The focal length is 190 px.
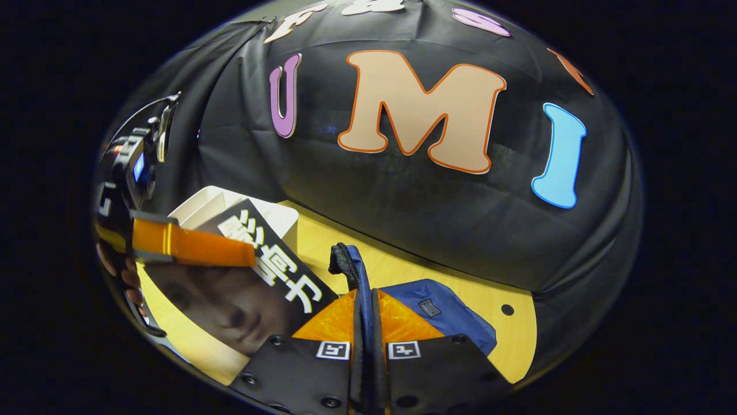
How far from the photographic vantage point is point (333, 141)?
46.1 centimetres

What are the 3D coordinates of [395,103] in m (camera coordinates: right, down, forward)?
(0.060, -0.274, 0.340)

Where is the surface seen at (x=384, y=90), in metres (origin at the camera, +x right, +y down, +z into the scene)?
(0.036, -0.309, 0.328)

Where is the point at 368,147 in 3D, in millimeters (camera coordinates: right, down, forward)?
(-2, -184, 435)

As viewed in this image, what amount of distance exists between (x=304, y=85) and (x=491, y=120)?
0.485 meters

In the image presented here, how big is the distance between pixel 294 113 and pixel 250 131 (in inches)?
11.77

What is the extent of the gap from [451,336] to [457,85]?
1.460 ft

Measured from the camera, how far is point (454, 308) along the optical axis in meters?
0.335

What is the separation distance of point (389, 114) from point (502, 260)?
0.575m

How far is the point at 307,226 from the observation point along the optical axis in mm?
658

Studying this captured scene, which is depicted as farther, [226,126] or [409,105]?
[226,126]

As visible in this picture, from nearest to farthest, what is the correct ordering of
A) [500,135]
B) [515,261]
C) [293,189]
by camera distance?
[500,135] < [515,261] < [293,189]

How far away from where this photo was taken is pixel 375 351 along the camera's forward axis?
0.061 metres

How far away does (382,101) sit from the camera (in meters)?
0.348

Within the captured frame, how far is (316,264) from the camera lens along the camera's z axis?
505 millimetres

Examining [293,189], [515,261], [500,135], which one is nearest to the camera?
[500,135]

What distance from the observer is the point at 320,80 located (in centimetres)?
35.5

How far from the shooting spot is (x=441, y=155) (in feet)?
1.253

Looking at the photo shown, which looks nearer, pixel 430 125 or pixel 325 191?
pixel 430 125

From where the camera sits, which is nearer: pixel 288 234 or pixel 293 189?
pixel 288 234

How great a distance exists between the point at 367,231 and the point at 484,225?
37.5 centimetres

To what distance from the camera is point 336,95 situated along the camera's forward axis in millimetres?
373

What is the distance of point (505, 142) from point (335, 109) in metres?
0.423
